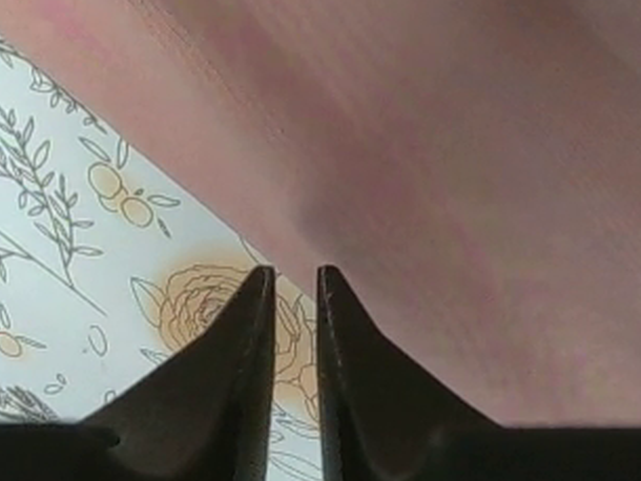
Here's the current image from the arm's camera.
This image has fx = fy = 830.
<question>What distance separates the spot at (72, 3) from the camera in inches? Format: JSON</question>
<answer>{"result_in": 6.3}</answer>
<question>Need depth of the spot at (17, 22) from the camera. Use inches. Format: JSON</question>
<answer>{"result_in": 6.6}</answer>
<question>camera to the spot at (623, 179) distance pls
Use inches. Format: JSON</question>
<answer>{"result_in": 5.7}</answer>
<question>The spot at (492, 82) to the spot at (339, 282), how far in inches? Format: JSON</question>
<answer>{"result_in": 1.7}</answer>
